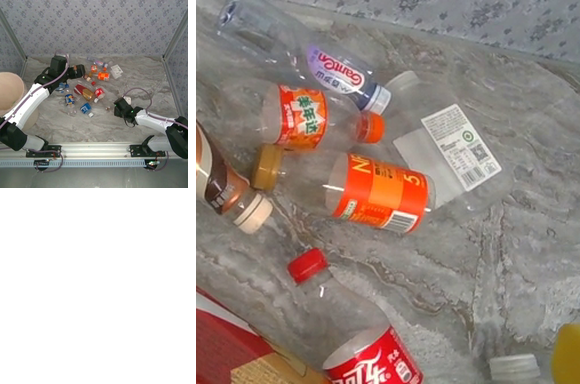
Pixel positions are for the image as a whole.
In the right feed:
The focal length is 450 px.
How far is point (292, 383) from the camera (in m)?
0.286
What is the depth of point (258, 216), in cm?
35.9
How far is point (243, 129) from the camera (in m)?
0.388
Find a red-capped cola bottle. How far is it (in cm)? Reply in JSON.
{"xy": [372, 369], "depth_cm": 31.4}
